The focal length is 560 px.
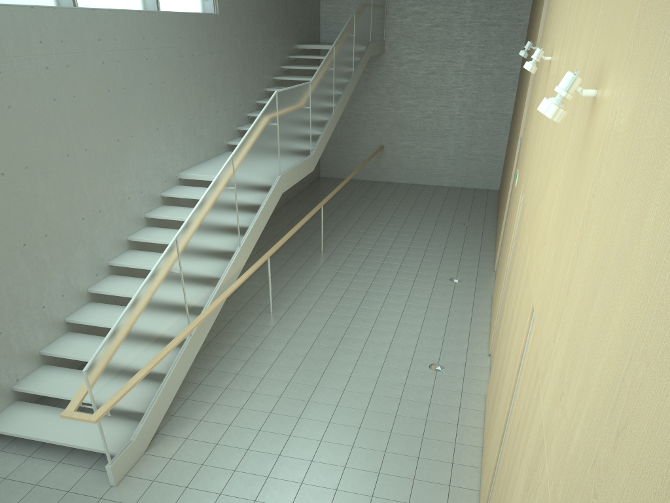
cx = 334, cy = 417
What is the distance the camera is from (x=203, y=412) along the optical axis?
231 inches

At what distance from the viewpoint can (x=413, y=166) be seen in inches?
561

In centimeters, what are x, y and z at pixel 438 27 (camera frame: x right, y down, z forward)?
(233, -877, 1250)

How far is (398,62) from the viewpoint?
1306 cm

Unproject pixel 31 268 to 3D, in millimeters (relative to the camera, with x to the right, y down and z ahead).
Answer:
(-3075, -1515, 5624)

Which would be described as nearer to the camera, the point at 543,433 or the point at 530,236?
the point at 543,433

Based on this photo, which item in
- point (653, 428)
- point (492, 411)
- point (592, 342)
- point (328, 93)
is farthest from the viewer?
point (328, 93)

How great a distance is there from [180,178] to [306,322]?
2.86 m

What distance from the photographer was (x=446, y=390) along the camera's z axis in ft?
20.7

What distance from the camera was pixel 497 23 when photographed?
12.2m

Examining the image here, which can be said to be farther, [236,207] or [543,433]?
[236,207]

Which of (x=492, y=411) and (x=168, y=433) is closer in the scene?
(x=492, y=411)

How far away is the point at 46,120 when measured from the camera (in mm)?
5516

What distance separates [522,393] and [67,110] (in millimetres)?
5501

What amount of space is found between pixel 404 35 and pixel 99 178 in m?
9.73

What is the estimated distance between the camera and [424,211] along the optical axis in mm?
12361

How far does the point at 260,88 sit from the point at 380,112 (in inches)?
176

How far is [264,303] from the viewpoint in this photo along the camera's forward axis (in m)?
8.18

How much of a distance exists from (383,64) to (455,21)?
177 centimetres

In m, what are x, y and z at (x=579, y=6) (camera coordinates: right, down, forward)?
(1.48, -2.49, 3.37)

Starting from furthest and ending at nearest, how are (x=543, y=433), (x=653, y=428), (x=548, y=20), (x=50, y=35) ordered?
(x=548, y=20)
(x=50, y=35)
(x=543, y=433)
(x=653, y=428)

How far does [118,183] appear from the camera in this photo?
6.76 metres

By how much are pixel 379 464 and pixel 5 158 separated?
4463 mm
